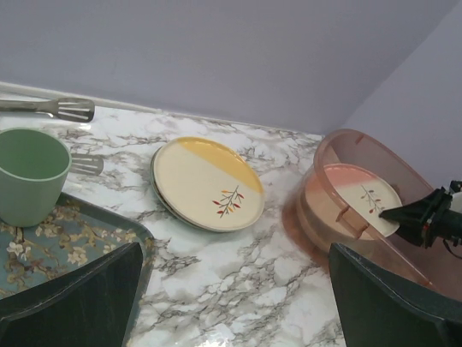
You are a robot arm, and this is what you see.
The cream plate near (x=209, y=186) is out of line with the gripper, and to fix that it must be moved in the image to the right.
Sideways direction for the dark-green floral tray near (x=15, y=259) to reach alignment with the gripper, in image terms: right.
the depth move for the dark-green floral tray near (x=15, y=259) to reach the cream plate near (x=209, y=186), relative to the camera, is farther
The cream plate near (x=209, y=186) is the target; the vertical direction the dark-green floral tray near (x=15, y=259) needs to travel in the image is up.
